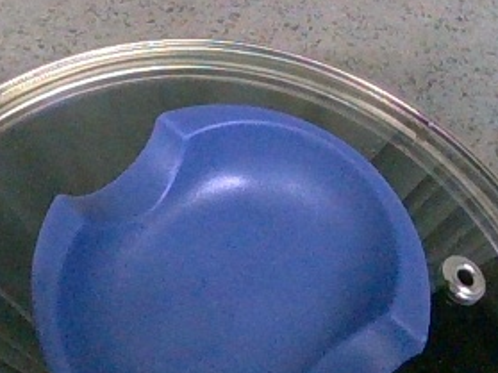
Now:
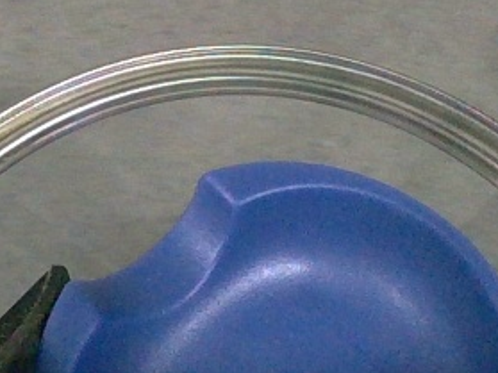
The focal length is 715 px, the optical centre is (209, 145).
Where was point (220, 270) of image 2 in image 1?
moved
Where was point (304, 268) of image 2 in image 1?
moved
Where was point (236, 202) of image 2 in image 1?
moved
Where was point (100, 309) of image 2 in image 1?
on the gripper
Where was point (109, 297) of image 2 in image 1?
on the gripper
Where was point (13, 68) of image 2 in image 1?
out of view
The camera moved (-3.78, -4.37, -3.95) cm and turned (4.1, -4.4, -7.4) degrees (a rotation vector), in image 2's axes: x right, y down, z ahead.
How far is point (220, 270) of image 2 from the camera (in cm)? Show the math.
In image 1: it moved, so can't triangulate
Estimated depth ≈ 8.8 cm
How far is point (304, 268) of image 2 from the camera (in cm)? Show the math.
In image 1: it moved, so can't triangulate
Estimated depth ≈ 9.0 cm
